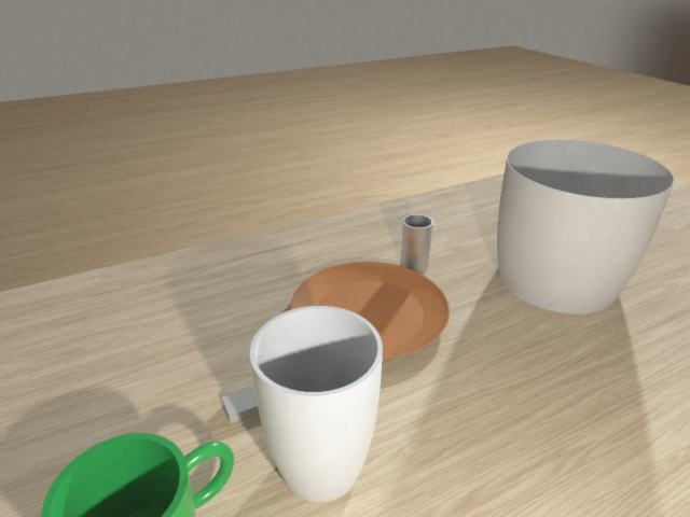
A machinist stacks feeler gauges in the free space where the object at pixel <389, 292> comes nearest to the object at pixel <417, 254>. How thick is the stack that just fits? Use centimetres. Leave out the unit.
0.9

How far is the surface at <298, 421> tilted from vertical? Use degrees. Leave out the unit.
1

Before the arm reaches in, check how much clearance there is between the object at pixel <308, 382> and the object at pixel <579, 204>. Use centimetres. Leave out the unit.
25.7

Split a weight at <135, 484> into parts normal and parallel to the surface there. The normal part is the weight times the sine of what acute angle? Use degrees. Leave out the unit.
3

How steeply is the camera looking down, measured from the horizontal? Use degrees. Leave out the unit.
32

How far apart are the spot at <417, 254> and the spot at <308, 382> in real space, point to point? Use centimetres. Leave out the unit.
26.7

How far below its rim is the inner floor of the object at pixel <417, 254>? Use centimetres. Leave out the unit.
6.3

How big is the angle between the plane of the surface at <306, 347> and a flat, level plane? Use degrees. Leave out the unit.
88

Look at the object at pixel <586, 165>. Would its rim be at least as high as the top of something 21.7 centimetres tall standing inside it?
Nope.

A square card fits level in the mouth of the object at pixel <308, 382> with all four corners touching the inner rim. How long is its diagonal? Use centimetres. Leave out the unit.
8.2

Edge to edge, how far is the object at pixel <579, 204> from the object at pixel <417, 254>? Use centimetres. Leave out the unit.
7.6

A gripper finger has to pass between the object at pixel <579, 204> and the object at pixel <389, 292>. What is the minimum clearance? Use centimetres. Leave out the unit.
8.2

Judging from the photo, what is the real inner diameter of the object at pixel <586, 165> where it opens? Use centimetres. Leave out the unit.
16.5

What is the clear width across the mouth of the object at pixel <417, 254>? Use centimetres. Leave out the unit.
3.4

